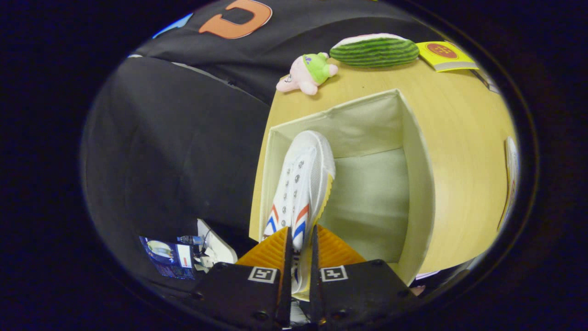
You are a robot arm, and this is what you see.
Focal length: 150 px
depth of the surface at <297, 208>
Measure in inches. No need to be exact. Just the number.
5
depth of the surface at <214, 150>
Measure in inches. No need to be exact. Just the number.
29
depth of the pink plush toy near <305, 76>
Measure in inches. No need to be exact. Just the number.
15
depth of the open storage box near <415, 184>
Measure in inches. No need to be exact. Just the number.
6
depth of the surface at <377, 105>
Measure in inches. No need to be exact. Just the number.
6
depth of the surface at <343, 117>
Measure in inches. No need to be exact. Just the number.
7
